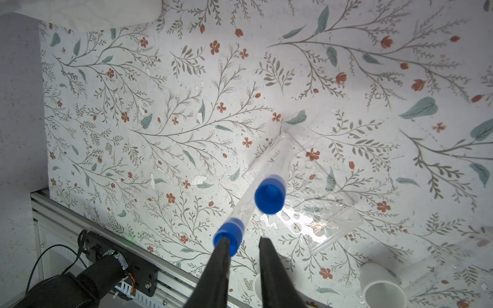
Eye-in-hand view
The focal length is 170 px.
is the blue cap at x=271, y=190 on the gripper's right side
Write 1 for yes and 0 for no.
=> 1
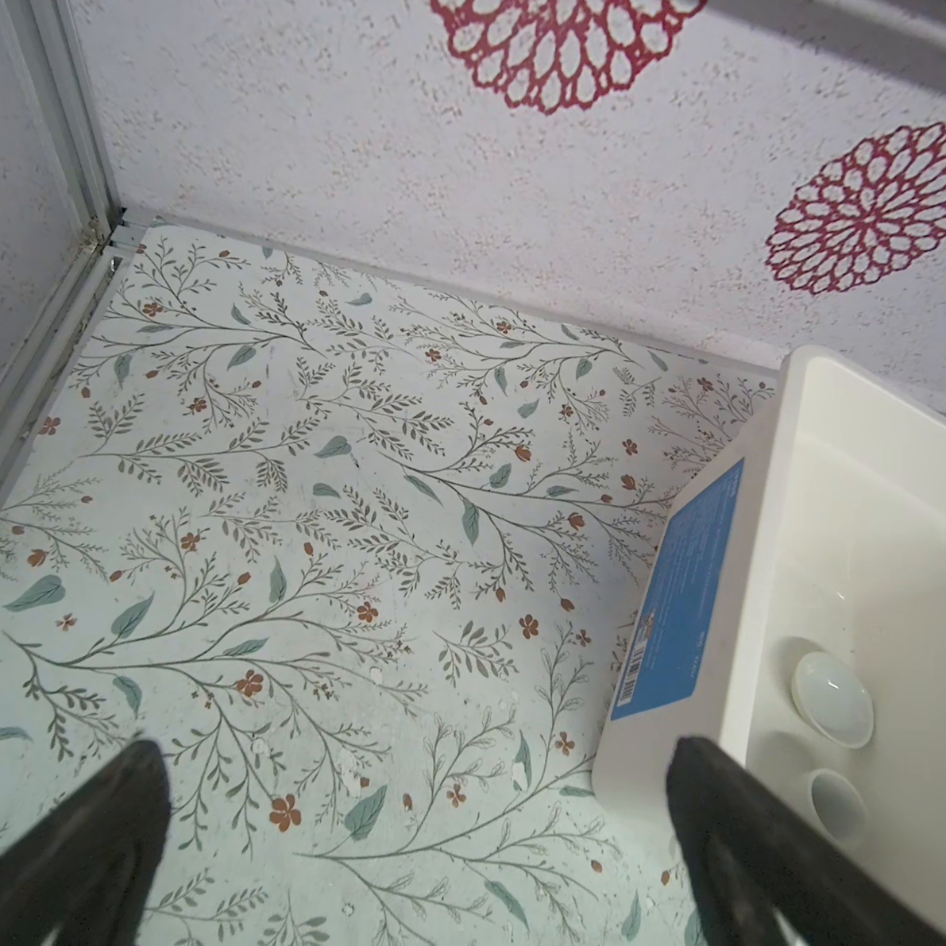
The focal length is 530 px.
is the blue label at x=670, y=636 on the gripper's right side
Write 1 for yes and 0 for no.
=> 1
